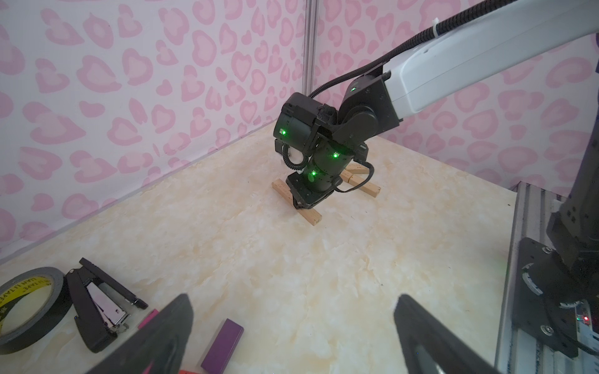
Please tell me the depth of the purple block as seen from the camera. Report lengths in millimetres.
289mm
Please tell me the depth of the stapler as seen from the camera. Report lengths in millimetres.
307mm
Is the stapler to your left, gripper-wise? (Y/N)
Y
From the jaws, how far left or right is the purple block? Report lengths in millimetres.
Left: 101mm
